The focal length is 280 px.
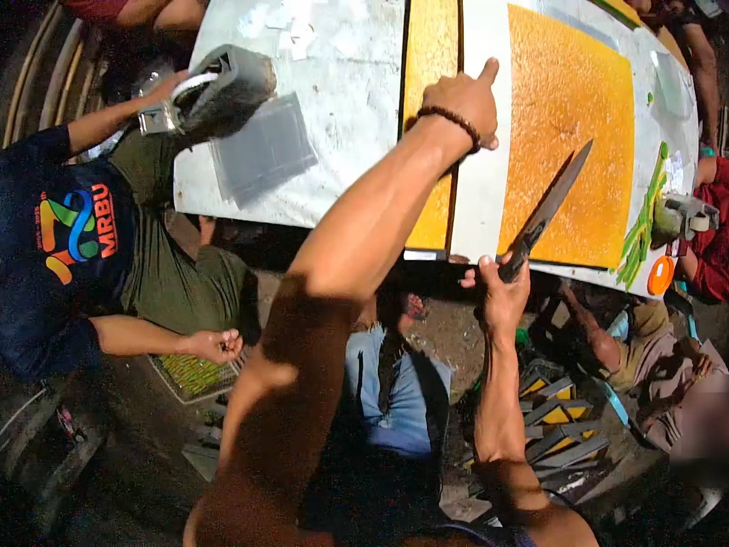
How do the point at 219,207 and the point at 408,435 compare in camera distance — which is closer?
the point at 219,207

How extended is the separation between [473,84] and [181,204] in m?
0.470

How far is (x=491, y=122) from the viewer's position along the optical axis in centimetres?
22.6

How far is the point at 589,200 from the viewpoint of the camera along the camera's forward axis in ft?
1.096

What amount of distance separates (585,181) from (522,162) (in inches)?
5.02

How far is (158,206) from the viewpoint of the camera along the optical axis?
1.849 feet

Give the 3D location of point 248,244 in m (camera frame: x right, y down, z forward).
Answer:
(-0.406, -0.099, 0.923)

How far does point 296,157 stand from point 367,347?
18.62 inches

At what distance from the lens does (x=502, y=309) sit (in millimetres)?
336

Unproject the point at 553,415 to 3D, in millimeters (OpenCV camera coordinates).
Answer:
(662, 513, 733)

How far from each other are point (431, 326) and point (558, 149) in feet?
3.223

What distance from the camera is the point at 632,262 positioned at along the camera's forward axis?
1.231 ft

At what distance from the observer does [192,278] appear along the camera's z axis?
56.5 cm

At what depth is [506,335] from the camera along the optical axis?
0.338m

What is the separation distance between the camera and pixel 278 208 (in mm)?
399

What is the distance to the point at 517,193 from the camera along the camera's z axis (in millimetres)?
349

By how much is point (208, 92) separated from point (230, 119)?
0.088 metres

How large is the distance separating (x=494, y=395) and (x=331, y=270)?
0.309 metres

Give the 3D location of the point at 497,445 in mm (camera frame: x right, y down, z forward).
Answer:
(193, 259, 325)
